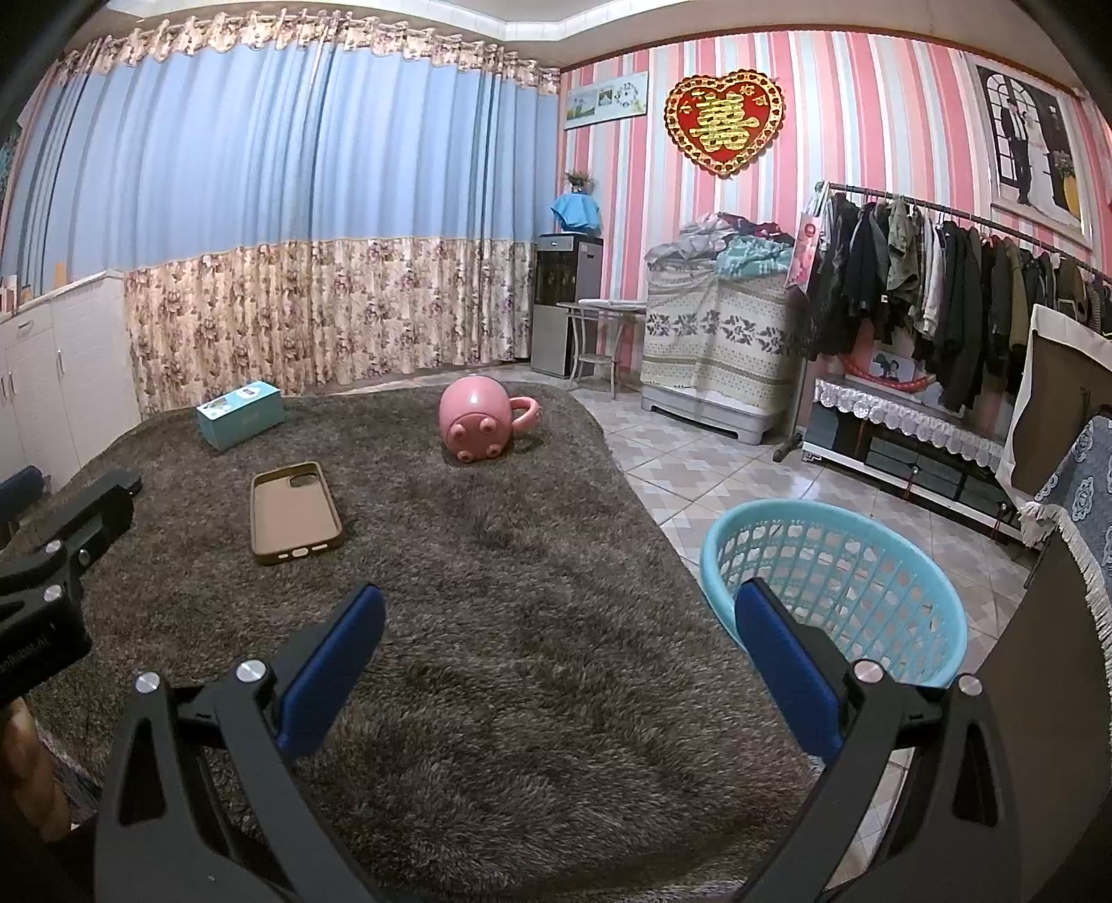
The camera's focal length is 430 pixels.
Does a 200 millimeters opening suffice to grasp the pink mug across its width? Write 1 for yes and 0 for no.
1
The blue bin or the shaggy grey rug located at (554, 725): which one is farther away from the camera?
blue bin
